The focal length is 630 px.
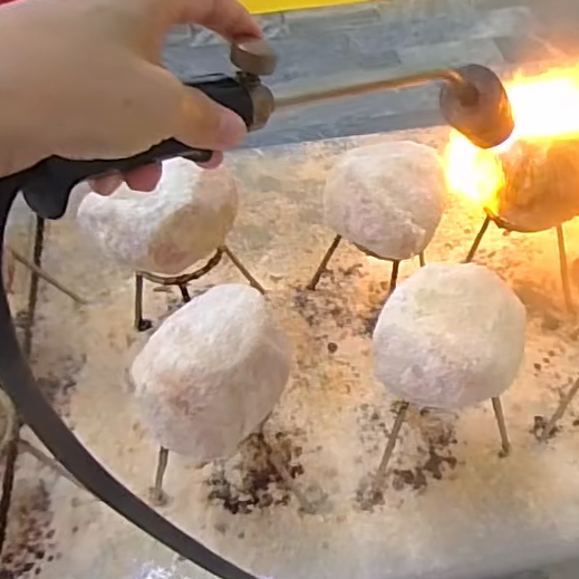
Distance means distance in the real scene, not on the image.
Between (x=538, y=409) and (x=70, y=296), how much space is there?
0.615m

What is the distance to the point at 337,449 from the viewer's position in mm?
682

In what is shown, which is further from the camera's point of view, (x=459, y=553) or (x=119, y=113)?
(x=459, y=553)

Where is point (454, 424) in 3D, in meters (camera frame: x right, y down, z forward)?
(0.190, 0.155, 0.688)

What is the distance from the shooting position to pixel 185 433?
48.8 centimetres

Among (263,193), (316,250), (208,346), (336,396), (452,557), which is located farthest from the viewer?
(263,193)

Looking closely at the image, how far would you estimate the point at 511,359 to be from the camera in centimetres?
47.8

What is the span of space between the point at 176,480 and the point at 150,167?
0.488 m

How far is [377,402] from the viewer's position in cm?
71.6

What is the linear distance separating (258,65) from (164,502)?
0.517 meters

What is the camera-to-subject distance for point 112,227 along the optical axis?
1.993ft

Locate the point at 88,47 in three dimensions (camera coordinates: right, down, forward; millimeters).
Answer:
(-55, -68, 192)

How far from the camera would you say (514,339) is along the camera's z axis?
0.488 metres

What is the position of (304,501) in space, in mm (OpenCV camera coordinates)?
(19, 223, 649)

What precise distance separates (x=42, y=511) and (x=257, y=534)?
234mm

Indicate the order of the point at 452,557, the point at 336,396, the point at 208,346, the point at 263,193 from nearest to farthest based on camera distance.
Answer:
1. the point at 208,346
2. the point at 452,557
3. the point at 336,396
4. the point at 263,193

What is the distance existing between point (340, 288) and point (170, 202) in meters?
0.303

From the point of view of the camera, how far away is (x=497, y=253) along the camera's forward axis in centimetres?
85.8

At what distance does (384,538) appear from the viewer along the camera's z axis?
2.025 feet

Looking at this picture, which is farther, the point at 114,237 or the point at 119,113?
the point at 114,237

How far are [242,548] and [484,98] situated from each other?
0.477m

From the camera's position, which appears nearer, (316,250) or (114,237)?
(114,237)

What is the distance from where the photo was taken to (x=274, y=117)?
252.2 centimetres
